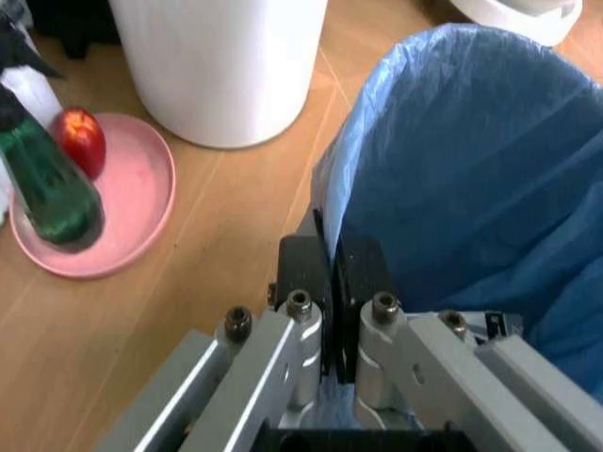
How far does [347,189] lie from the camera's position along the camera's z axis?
0.383ft

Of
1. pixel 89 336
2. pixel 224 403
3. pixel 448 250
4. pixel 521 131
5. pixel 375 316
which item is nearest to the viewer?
pixel 224 403

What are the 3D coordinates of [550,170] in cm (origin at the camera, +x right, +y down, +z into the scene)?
(16.6, -2.7, 19.6)

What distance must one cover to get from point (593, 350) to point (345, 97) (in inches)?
20.68

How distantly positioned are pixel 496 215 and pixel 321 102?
0.448m

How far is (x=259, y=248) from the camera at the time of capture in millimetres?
475

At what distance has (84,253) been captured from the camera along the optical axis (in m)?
0.413

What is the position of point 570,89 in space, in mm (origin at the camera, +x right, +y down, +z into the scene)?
(157, -58, 173)

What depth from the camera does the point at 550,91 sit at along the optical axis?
175 millimetres

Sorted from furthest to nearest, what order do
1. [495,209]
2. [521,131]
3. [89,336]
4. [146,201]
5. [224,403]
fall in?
[146,201]
[89,336]
[495,209]
[521,131]
[224,403]

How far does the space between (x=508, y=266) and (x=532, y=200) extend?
4.7cm

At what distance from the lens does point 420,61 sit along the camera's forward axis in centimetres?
15.4

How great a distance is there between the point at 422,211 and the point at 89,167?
441 millimetres

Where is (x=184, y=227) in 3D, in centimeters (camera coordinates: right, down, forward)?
(-17.3, 0.2, 46.3)

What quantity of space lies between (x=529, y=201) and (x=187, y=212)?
1.397 ft

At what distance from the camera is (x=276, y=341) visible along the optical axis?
0.249ft

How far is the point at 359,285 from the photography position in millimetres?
97

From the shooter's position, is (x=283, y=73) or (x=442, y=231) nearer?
(x=442, y=231)

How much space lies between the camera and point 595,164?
183 millimetres

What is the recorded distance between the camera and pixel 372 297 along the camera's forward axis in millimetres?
93

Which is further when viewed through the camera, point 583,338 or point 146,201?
point 146,201

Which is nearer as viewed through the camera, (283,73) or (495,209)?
(495,209)

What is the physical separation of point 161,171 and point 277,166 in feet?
0.622
